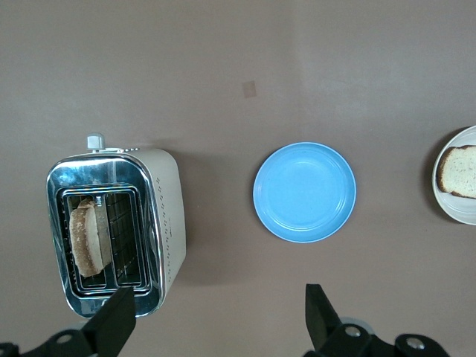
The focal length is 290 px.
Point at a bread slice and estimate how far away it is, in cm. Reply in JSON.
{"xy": [457, 165], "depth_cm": 55.4}
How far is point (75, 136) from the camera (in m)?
0.57
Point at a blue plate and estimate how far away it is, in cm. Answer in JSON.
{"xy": [305, 191], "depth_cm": 57.2}
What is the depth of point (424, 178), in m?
0.57
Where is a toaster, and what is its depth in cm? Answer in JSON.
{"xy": [131, 185], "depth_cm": 39.4}
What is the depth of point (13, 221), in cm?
59.2
